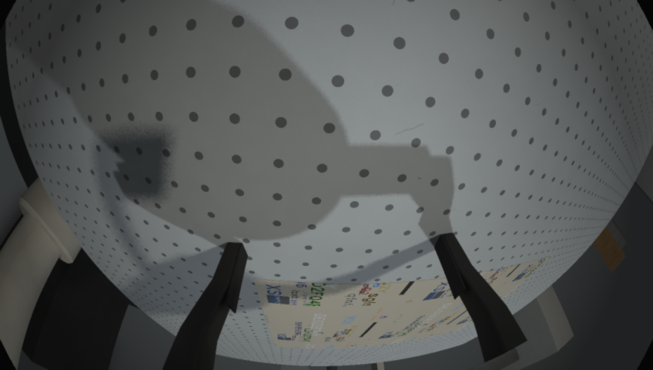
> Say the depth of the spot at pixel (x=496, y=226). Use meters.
0.105 m or so.
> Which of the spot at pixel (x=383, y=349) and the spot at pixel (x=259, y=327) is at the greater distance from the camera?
The spot at pixel (x=383, y=349) is further.
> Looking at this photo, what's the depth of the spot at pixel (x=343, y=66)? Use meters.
Depth: 0.057 m.
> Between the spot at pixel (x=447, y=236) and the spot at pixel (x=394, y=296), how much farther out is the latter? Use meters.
It's 0.045 m farther away.
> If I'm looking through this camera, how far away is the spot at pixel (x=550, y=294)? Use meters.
The camera is 1.269 m from the spot at pixel (x=550, y=294).
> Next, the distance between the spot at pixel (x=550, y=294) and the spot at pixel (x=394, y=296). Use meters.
That's roughly 2.712 m.
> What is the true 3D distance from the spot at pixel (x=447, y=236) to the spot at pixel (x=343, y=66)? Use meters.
I'd say 0.095 m.
